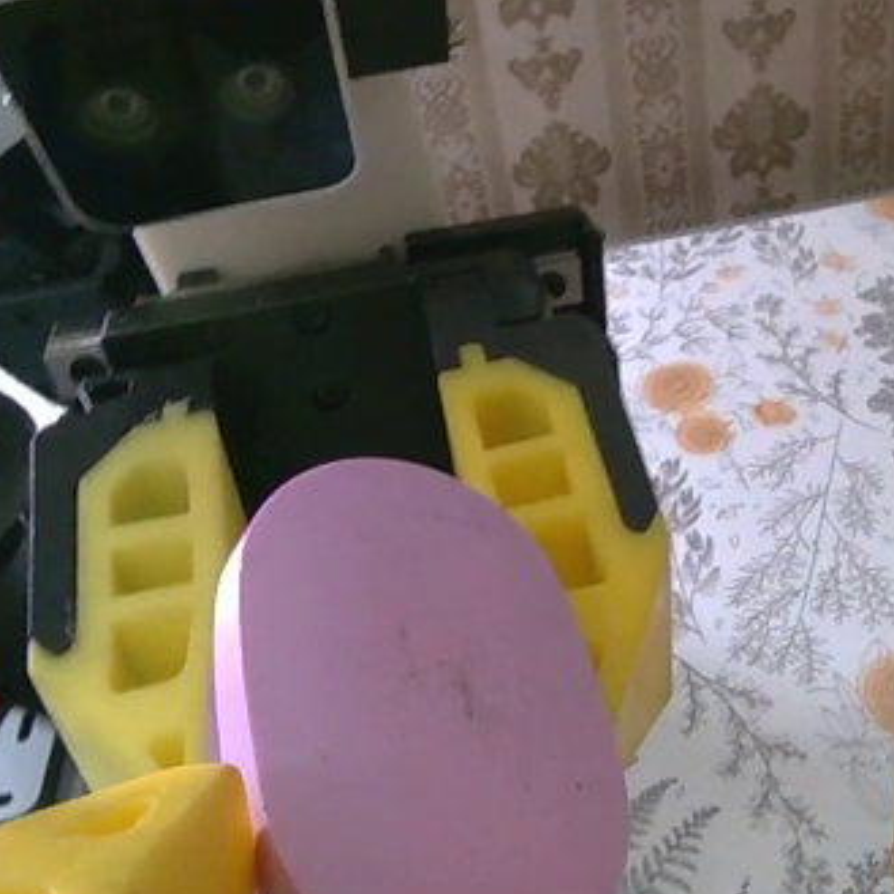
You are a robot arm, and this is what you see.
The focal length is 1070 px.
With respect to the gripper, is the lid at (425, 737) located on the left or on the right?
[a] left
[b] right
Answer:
a
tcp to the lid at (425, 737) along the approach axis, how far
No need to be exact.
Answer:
1 cm
